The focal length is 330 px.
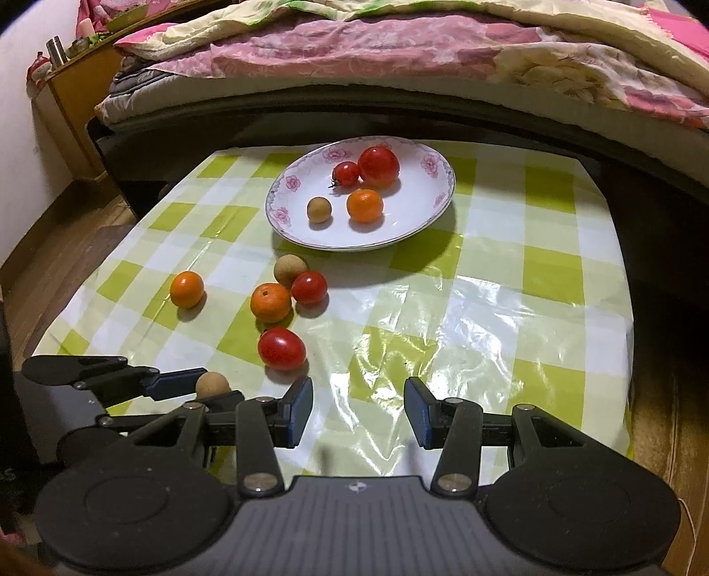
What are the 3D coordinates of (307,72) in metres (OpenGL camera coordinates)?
(-0.058, 0.273, -0.308)

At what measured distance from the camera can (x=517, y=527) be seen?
1.60 inches

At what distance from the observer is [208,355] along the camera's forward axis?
0.252 m

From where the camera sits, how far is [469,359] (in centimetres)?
21.6

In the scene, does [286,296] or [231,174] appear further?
[231,174]

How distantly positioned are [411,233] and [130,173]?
839 mm

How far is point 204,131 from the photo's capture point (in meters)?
0.468

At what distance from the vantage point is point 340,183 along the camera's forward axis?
1.086ft

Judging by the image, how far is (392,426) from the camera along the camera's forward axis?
7.85 inches

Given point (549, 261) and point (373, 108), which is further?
point (373, 108)

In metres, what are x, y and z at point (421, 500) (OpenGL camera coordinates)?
(0.011, -0.034, -0.050)

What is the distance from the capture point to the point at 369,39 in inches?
10.70

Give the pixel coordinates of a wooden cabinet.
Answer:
(75, 98)

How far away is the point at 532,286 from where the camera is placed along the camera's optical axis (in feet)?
0.781

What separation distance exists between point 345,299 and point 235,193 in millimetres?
232

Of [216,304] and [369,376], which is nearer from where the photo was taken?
[369,376]

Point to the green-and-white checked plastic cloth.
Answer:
[510,310]

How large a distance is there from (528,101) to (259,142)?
38.0 cm

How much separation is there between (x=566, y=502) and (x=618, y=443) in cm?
18.2
